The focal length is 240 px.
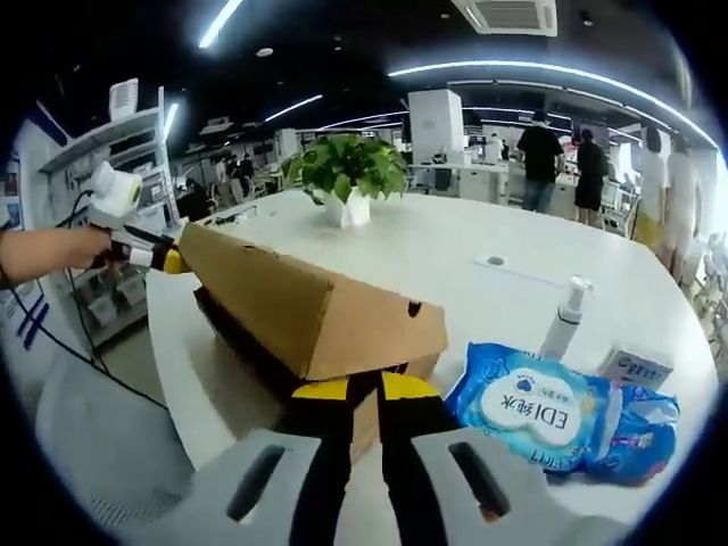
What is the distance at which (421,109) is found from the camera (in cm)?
448.6

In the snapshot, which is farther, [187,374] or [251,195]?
[251,195]

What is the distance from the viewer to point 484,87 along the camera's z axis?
364.0 centimetres

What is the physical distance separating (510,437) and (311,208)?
1.07 m

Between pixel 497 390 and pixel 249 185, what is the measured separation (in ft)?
19.12

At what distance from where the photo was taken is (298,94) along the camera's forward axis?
3.99 metres

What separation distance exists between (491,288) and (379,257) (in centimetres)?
25.1

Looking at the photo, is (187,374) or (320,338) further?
(187,374)

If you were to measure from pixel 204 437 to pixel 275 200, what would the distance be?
1.45 metres

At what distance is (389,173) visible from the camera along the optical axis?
2.109 feet

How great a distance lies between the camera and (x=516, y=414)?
151mm

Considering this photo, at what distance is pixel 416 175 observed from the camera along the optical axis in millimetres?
4201

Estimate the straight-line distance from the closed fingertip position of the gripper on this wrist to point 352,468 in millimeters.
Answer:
127

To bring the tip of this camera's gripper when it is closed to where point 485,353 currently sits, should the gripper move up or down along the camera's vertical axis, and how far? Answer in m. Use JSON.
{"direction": "down", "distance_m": 0.034}

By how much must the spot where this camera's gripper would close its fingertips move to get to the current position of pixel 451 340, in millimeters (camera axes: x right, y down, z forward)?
(101, 40, 163)

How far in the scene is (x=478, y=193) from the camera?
2.75 meters

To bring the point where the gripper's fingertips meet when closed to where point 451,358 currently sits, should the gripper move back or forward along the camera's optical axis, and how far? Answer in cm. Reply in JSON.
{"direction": "forward", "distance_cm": 13.5}

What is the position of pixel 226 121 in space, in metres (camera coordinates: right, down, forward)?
(-3.274, -3.486, 4.178)

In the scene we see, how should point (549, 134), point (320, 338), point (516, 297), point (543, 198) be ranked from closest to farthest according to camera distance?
point (320, 338)
point (516, 297)
point (549, 134)
point (543, 198)

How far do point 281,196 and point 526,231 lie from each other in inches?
59.51

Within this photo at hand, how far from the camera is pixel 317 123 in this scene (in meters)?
5.31

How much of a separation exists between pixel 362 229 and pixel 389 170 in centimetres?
19.5

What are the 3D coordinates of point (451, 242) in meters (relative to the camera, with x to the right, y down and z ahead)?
(0.215, -0.064, 0.575)

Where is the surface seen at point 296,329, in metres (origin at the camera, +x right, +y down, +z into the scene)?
(-0.026, 0.023, 0.087)

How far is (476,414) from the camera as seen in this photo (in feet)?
0.54

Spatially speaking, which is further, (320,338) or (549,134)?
(549,134)

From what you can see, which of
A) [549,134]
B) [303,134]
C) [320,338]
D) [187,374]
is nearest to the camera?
[320,338]
